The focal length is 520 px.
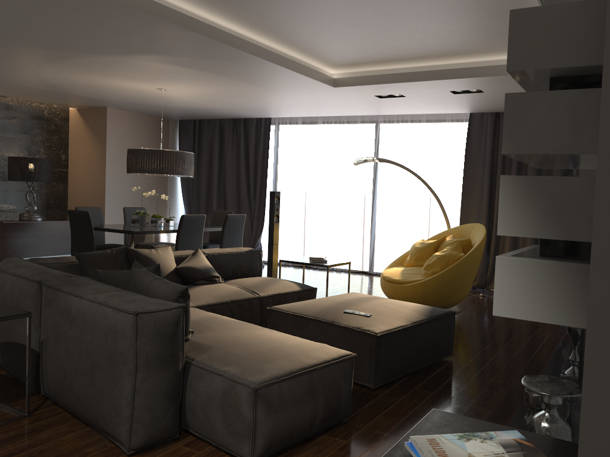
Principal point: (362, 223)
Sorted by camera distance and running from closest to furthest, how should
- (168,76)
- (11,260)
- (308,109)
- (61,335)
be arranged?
(61,335), (11,260), (168,76), (308,109)

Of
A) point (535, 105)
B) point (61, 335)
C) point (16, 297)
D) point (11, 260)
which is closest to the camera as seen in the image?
point (535, 105)

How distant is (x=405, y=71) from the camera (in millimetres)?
5760

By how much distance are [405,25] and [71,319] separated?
10.8 feet

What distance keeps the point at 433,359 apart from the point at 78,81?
17.8 ft

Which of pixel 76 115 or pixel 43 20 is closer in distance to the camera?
pixel 43 20

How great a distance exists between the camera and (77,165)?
868 centimetres

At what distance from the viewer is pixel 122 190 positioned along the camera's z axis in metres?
8.65

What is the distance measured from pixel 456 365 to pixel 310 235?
17.2 ft

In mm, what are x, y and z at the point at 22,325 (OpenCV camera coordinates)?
(-2009, 607, 3098)

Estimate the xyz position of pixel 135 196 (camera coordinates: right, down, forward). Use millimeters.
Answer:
(-3860, -453, 8908)

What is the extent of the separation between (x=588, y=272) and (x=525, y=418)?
4.28 ft

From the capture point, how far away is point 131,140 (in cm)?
877

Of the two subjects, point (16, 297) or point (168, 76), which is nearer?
point (16, 297)

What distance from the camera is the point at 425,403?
10.5ft

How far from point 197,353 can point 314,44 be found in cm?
334

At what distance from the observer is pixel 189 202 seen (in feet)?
32.2

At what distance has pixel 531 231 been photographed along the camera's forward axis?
3.72 feet

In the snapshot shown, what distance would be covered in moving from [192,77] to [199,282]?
105 inches

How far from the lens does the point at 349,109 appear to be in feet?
24.7

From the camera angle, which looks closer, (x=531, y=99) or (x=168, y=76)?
(x=531, y=99)

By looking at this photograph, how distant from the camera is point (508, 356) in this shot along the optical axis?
4269 millimetres

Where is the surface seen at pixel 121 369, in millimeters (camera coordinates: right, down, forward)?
(-1112, 675, 2412)
